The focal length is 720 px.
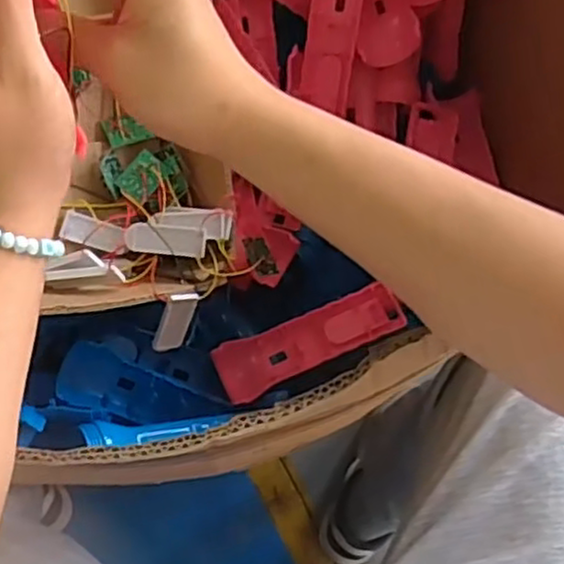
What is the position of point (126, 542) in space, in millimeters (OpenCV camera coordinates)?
(-257, 429, 1153)

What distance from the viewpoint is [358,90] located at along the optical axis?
670 mm

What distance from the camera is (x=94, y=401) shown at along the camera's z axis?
1.755 feet

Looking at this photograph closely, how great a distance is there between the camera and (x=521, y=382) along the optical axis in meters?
0.346

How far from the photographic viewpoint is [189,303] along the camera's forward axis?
0.487 metres

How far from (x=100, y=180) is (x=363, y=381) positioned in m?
0.273

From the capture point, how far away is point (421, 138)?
0.648 metres

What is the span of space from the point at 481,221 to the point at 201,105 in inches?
5.33

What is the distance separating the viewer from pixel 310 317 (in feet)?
1.976

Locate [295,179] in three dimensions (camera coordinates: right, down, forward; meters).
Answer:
(0.006, -0.048, 0.344)

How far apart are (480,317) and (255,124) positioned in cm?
13.5

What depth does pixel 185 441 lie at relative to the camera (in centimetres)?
34.0

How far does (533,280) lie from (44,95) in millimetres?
220

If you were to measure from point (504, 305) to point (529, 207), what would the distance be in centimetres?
4.5

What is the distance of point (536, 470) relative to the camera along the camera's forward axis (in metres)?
0.564

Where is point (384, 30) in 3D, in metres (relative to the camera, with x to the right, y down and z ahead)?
(0.087, -0.217, 0.641)

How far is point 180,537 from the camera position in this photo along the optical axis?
1196 mm
